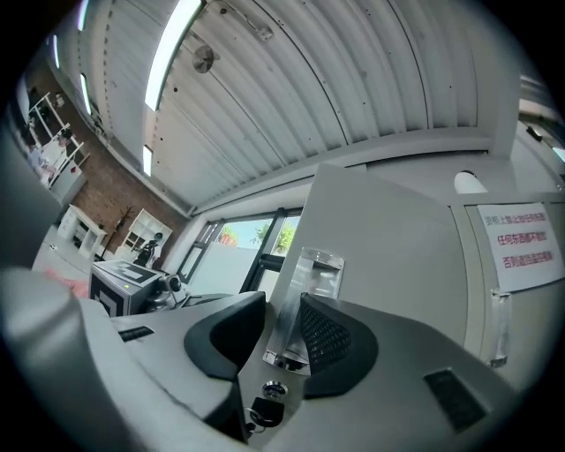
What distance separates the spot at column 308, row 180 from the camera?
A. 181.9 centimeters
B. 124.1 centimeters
B. 124.1 centimeters
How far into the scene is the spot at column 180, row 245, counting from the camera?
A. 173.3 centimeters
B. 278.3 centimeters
B. 278.3 centimeters
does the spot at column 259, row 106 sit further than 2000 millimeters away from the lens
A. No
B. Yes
A. No
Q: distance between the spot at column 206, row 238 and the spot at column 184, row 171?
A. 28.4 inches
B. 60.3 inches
B. 60.3 inches
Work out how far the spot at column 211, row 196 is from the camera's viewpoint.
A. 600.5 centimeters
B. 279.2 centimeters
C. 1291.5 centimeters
B. 279.2 centimeters
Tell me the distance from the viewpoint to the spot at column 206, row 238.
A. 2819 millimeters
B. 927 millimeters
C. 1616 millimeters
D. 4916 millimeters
A. 2819 millimeters
